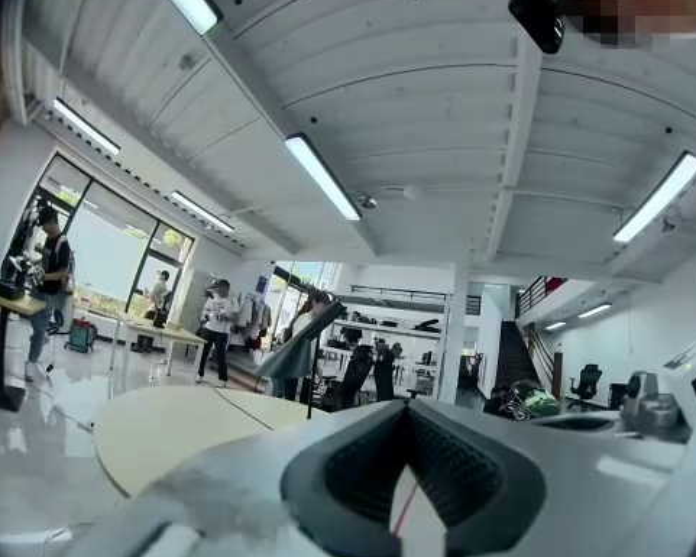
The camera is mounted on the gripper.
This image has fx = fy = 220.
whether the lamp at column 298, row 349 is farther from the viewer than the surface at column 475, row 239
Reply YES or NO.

NO

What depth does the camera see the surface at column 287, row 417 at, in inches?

I'd say 31 in.

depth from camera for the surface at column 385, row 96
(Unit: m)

Close to 1.14 m.

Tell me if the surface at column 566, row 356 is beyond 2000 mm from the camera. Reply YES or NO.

YES

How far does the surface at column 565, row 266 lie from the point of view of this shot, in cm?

Looks like 192 cm.

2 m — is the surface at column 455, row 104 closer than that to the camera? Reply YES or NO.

YES

